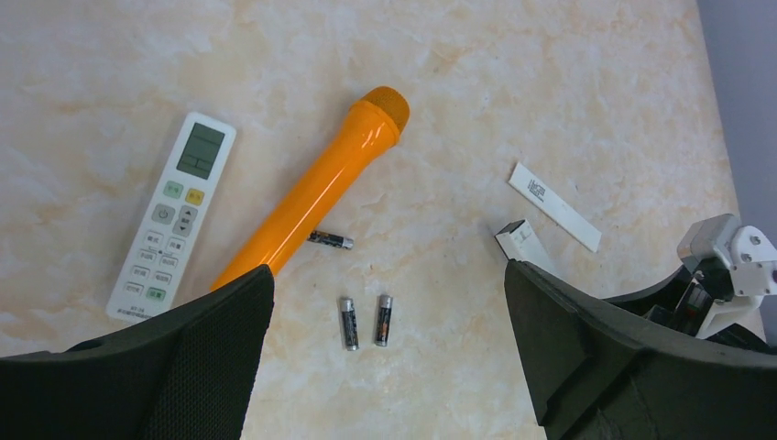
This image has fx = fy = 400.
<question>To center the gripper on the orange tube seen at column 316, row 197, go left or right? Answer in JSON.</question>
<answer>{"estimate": "left"}</answer>
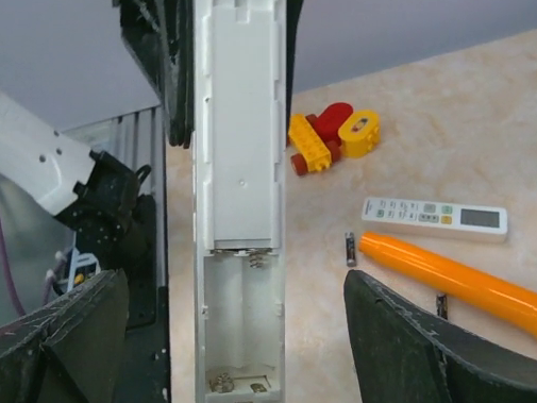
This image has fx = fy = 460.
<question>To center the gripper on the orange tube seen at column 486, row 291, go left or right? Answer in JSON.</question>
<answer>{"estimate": "right"}</answer>
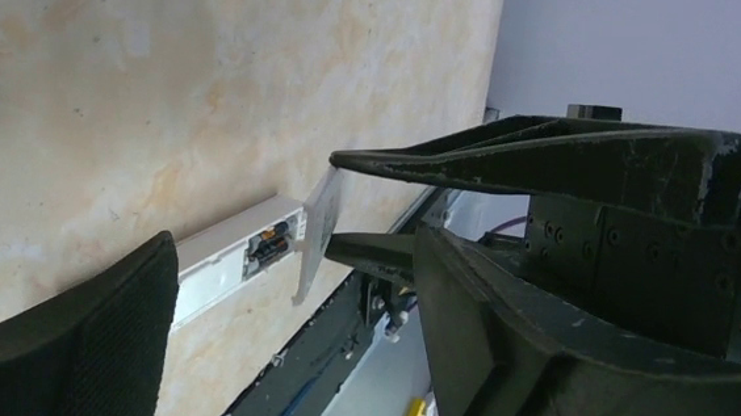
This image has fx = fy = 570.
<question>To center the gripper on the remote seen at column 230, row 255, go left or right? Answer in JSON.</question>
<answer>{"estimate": "left"}</answer>
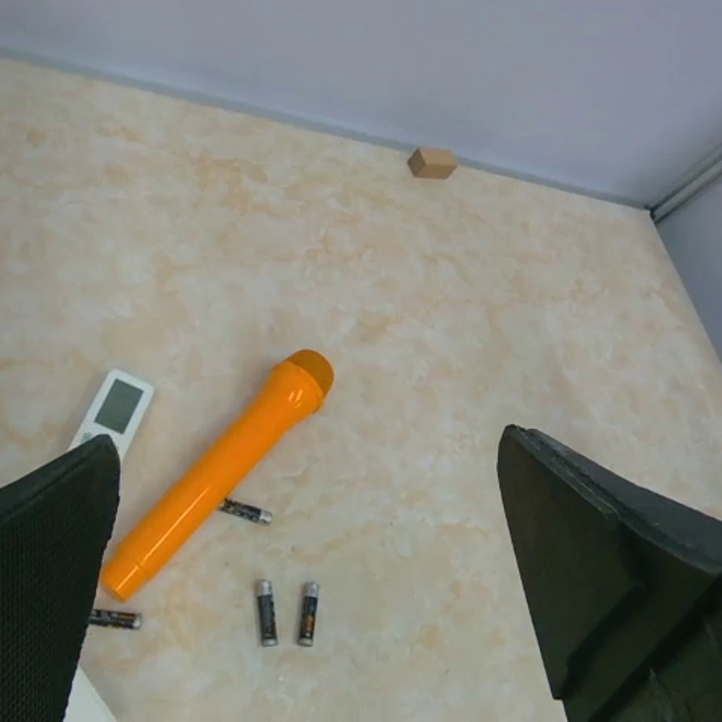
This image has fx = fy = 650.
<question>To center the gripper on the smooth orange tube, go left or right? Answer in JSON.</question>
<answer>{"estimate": "left"}</answer>
